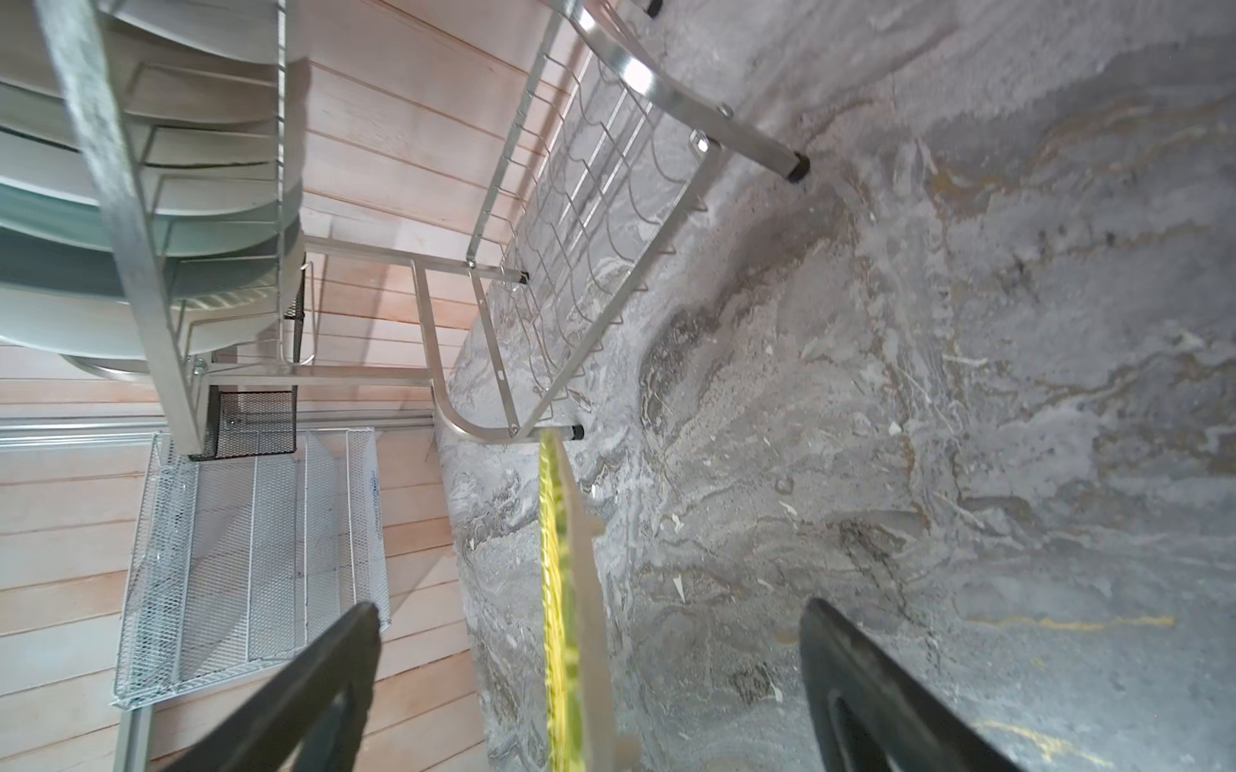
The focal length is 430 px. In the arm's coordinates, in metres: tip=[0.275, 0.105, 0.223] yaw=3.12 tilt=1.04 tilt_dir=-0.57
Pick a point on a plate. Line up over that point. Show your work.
Plate: at (225, 231)
Going straight down, the gripper lands at: (953, 491)
Offset right in the image ~ -0.228 m
Offset up in the image ~ 0.126 m
Image right, in the arm's axes = (cos(yaw), sin(yaw)) = (cos(3.12), sin(3.12)) = (-1.000, 0.022)
Image up, in the arm's axes = (-sin(yaw), cos(yaw)) = (-0.022, -1.000)
Move = offset right * image right + offset up * image up = -0.228 * (-1.000, 0.022) + 0.126 * (-0.022, -1.000) = (0.225, -0.131) m
Goal = tip + move = (0.275, 0.105) + (0.225, -0.131) = (0.500, -0.026) m
Distance to move = sqrt(0.225**2 + (-0.131)**2) = 0.260 m
Lined up before the move (within 0.02 m)? 0.260 >= 0.02, so no
